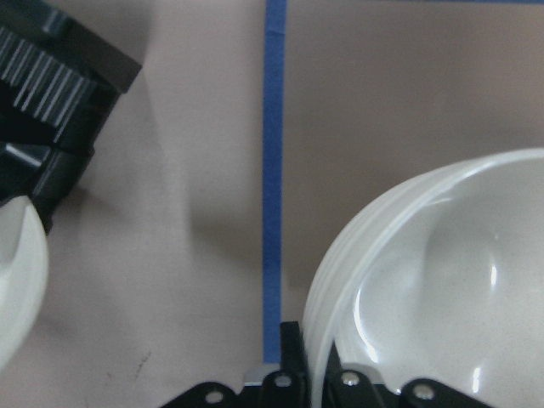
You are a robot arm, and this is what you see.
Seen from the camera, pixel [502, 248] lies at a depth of 19.7 cm.
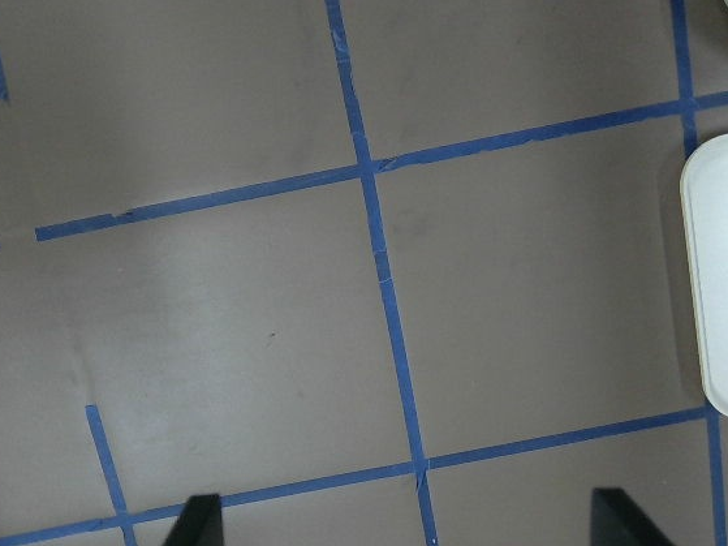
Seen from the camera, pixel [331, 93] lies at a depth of 43.2 cm.
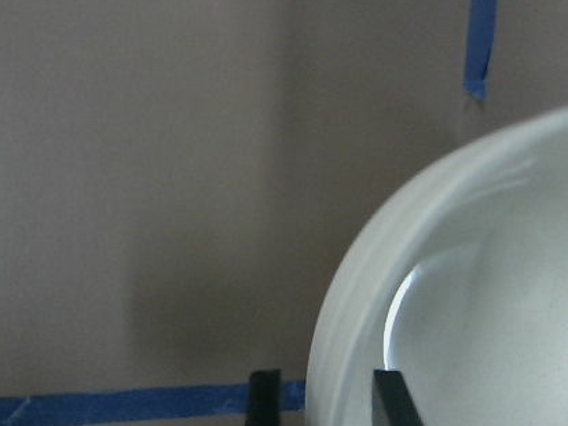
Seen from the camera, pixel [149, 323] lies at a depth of 18.9 cm.
